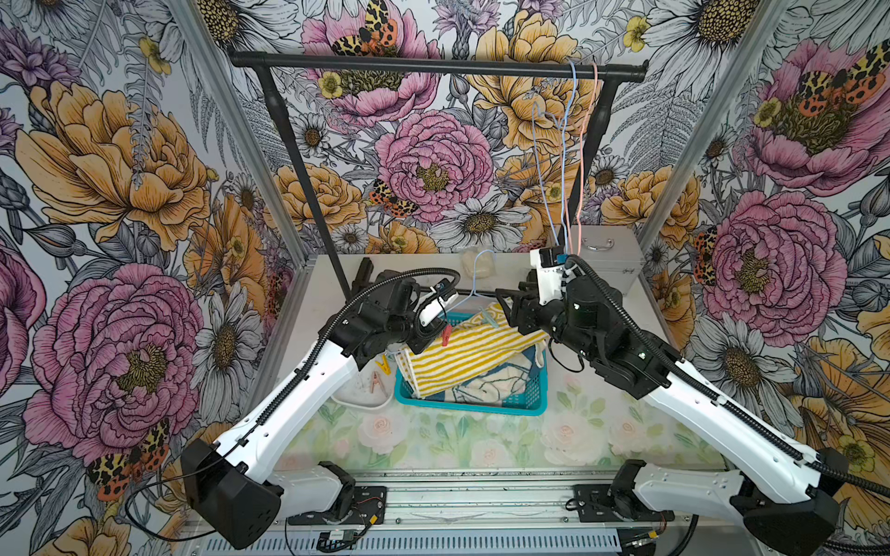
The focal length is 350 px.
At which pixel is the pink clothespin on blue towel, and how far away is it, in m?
(376, 378), 0.933 m
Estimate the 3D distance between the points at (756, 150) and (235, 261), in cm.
126.8
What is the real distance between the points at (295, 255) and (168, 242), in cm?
53.8
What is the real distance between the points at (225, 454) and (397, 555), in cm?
47.8
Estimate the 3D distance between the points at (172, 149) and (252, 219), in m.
0.298
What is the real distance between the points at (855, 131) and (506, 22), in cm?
66.3
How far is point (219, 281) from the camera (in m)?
0.845
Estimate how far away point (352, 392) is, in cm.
92.3
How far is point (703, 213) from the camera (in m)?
0.947
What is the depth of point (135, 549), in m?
0.623
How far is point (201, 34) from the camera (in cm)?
74.7
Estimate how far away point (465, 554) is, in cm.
70.4
